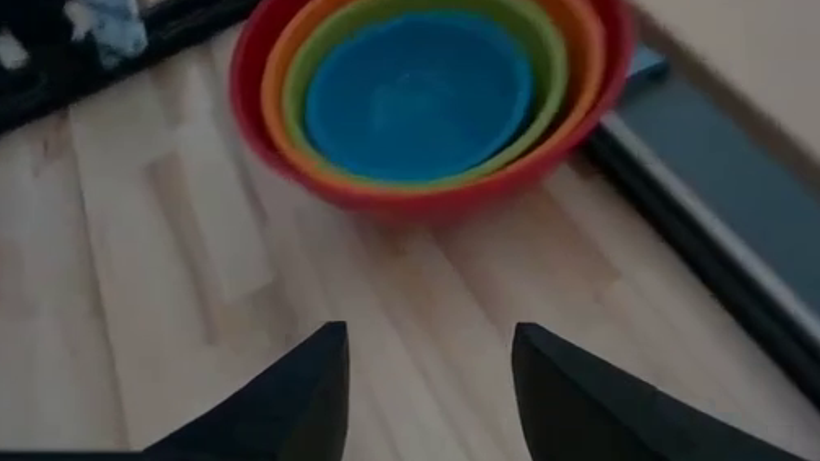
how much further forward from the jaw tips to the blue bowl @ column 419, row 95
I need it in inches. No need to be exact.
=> around 12in
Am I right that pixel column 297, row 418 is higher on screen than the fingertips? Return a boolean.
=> false
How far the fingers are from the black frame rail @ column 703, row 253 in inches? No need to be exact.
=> around 12in
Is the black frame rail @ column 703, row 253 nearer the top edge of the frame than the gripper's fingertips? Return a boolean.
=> true
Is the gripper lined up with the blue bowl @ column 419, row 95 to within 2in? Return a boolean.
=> true
